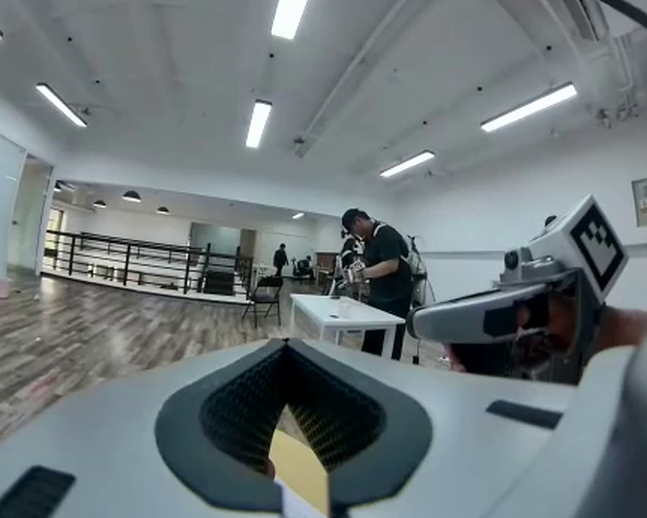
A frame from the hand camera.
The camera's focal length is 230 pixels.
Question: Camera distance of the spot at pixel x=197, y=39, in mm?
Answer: 1749 mm.

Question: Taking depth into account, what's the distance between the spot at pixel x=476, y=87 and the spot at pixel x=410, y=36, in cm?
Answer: 120.7 cm.

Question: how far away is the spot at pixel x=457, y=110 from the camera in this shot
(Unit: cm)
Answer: 280.5 cm.

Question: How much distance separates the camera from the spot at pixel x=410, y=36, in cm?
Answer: 176.6 cm.

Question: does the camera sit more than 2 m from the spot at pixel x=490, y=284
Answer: Yes.

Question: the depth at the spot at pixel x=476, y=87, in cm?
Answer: 229.6 cm.

